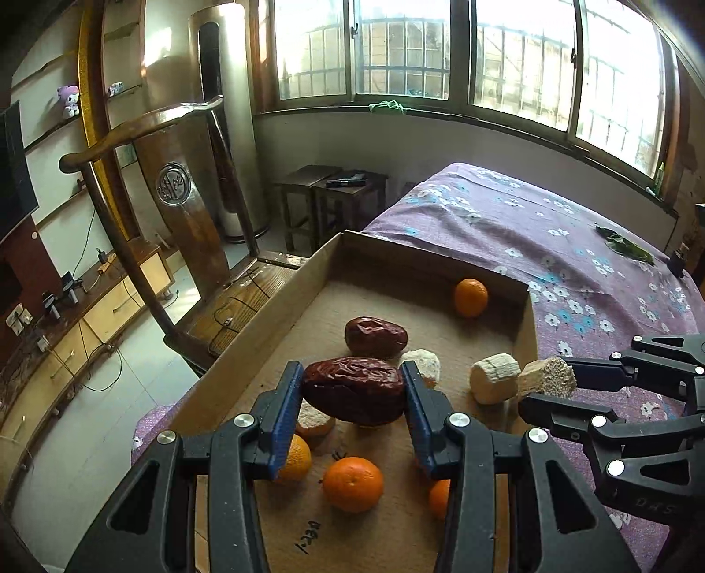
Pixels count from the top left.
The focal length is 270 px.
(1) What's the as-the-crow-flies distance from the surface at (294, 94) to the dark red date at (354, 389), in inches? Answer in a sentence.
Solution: The surface at (294, 94) and the dark red date at (354, 389) sit about 84.8 inches from each other.
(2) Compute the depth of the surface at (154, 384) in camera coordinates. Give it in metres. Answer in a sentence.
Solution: The camera is separated from the surface at (154, 384) by 0.978 metres.
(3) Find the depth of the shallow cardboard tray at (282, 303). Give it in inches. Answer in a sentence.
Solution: Looking through the camera, the shallow cardboard tray at (282, 303) is about 8.7 inches away.
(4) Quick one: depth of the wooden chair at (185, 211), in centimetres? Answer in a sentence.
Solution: The z-distance from the camera to the wooden chair at (185, 211) is 53.3 centimetres.
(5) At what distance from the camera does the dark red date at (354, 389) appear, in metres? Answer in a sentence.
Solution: Looking through the camera, the dark red date at (354, 389) is about 0.102 metres away.
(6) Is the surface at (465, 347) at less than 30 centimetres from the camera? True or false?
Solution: true
